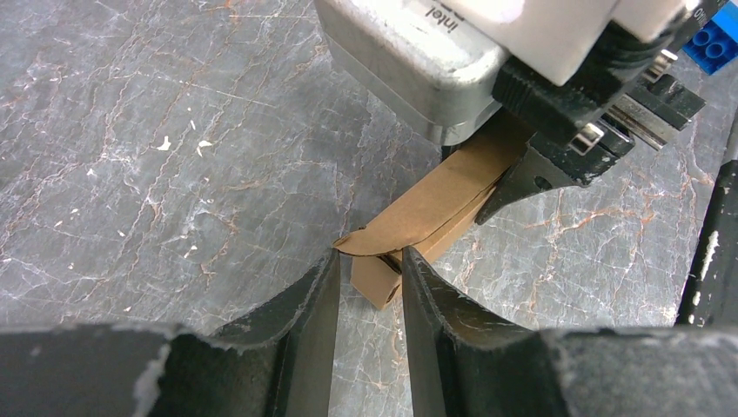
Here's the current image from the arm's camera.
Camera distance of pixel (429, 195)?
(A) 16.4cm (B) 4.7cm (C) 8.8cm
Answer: (A) 16.4cm
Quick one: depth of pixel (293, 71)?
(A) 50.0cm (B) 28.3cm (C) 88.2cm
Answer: (B) 28.3cm
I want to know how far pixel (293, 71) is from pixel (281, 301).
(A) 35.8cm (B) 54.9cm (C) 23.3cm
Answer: (C) 23.3cm
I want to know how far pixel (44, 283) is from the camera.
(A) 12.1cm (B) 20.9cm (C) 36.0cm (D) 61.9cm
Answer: (B) 20.9cm
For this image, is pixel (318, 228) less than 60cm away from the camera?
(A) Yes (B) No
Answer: (A) Yes
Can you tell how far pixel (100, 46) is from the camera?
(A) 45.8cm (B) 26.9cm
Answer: (B) 26.9cm
